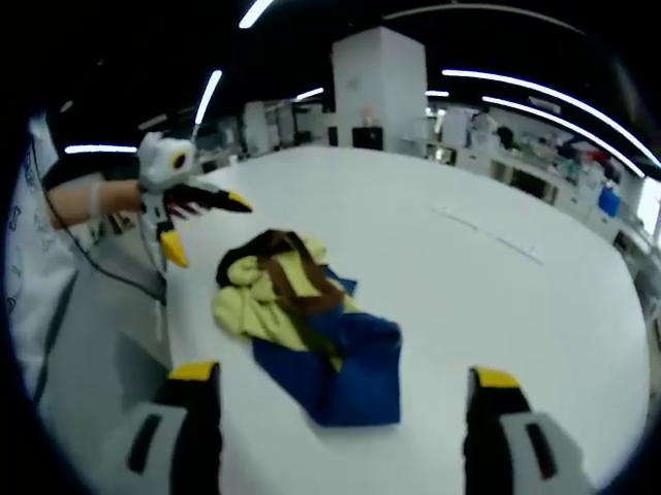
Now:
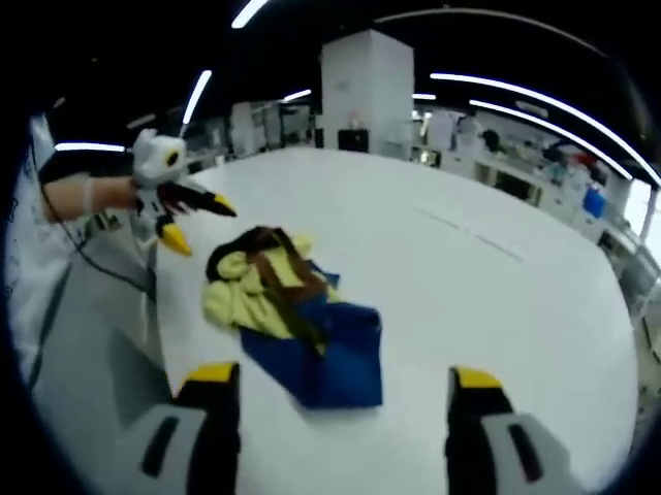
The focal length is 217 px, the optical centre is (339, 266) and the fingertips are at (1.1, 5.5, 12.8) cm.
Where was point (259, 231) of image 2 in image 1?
[271, 235]
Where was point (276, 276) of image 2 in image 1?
[289, 284]
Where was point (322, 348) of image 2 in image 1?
[339, 363]
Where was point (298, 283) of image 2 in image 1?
[313, 291]
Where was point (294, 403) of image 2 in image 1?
[309, 420]
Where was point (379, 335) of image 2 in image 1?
[399, 351]
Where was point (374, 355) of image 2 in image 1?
[393, 373]
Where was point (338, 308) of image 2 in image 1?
[355, 319]
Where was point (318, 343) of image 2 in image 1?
[334, 358]
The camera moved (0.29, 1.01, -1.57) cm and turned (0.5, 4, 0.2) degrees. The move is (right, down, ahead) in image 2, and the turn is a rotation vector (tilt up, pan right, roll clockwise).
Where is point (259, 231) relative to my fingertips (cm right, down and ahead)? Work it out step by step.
Same point in image 1: (271, 235)
Lens distortion: small
Corrected for the turn = (271, 235) rotated by (-0.5, -4, -0.2) degrees = (254, 236)
Parallax in x = 254 - 259 = -5 px, too small to triangulate
Depth by eye ≈ 29.1 cm
Right of the camera ≈ -11.4 cm
Down from the camera ≈ -5.1 cm
Offset = (right, down, depth) - fingertips = (-11.4, -5.1, 29.1) - (1.1, 5.5, 12.8) = (-12.5, -10.6, 16.3) cm
Between the fingers? no
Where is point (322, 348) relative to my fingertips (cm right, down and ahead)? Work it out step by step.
Same point in image 1: (339, 363)
Lens distortion: too large to triangulate
Depth by eye ≈ 18.9 cm
Right of the camera ≈ -1.6 cm
Down from the camera ≈ 7.5 cm
Offset = (right, down, depth) - fingertips = (-1.6, 7.5, 18.9) - (1.1, 5.5, 12.8) = (-2.7, 2.0, 6.1) cm
Between the fingers? no
